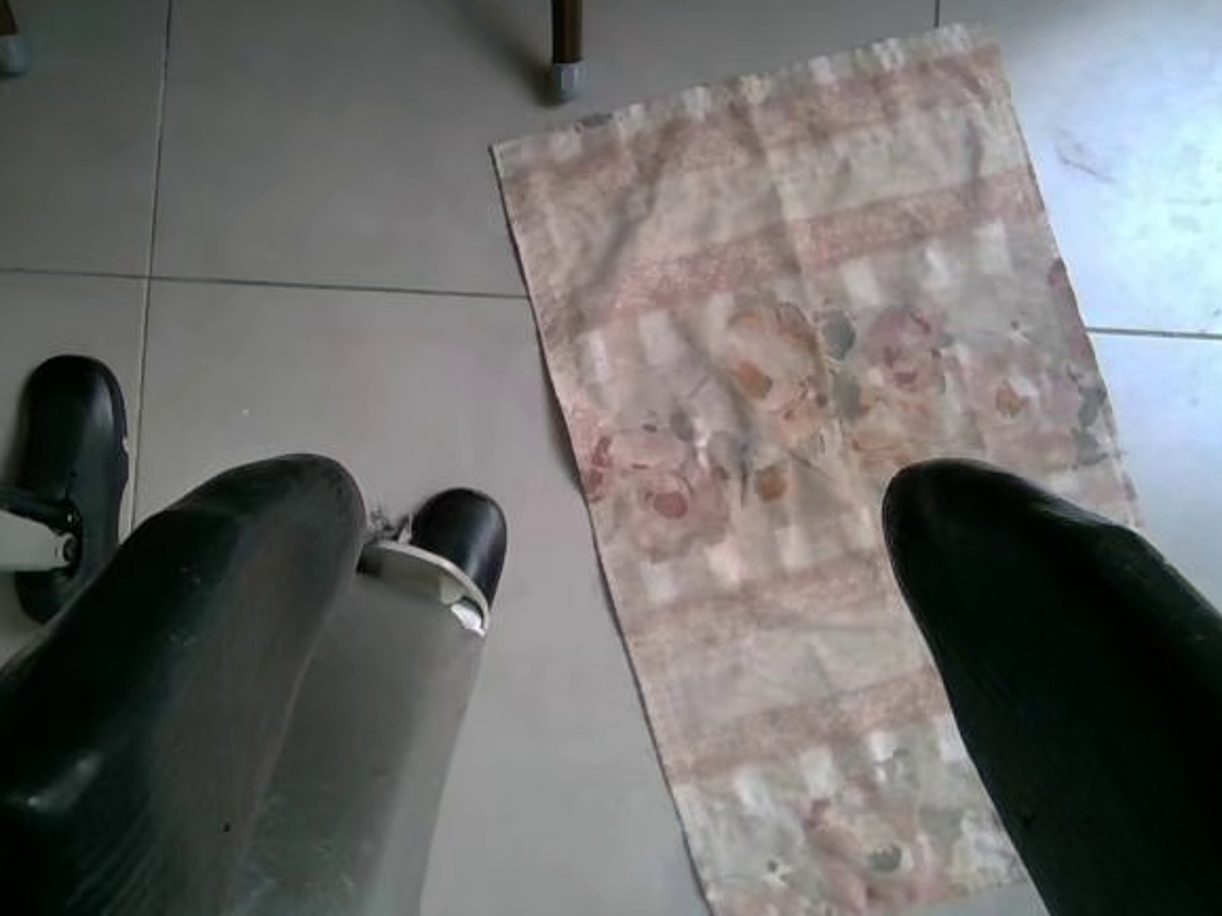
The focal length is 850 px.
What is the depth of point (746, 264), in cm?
63.6
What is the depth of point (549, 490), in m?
0.63
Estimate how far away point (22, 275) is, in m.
0.64
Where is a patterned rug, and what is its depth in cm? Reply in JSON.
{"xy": [796, 277], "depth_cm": 63.6}
